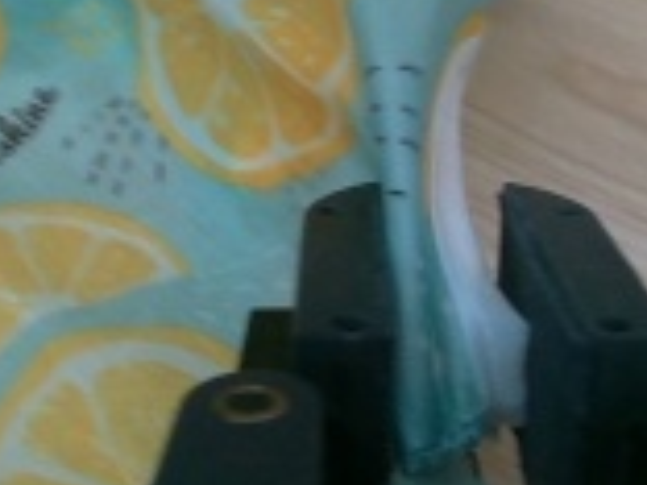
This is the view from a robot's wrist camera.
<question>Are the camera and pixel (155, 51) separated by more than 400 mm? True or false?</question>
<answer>False.</answer>
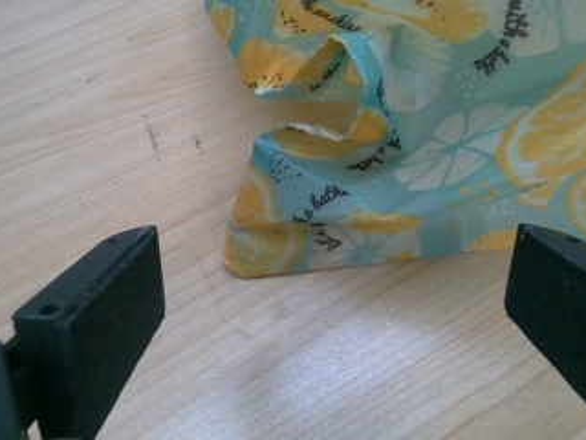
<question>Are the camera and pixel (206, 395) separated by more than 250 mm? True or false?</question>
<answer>False.</answer>
